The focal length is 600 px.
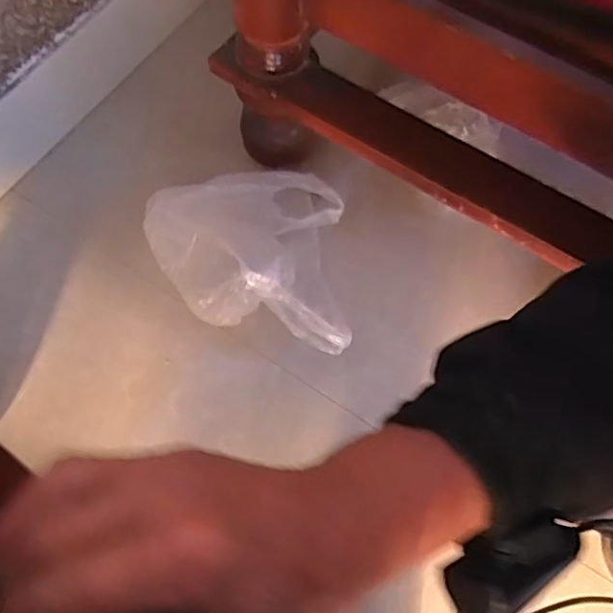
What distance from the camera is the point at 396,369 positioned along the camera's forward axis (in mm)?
744

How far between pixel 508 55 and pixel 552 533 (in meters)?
0.444

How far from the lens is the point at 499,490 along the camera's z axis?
244 millimetres

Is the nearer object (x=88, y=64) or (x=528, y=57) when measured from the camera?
(x=528, y=57)

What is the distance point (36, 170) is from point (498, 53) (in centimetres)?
62.7

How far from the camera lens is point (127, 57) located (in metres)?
0.905

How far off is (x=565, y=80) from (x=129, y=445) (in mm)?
581

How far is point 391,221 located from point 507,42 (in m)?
0.292

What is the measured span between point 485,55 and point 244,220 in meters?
0.336

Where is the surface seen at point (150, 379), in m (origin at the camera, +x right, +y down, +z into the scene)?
(-0.195, 0.093, 0.739)

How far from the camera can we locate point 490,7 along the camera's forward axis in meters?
0.584

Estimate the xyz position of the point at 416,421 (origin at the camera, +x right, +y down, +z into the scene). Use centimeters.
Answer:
(4.9, 5.2, 26.7)

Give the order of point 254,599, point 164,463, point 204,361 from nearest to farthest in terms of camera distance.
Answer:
point 254,599 → point 164,463 → point 204,361

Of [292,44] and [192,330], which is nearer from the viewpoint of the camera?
[292,44]

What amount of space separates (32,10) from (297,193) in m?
0.391

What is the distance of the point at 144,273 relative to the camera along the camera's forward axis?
82.0cm

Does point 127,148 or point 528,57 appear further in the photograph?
point 127,148

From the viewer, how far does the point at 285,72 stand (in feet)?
2.344

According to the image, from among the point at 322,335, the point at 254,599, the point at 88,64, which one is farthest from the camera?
the point at 88,64

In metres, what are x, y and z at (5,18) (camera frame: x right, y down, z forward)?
(-0.358, -0.338, 0.735)

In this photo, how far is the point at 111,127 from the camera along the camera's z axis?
2.958 feet

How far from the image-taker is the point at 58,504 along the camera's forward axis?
207mm

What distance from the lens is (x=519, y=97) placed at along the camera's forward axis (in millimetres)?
575
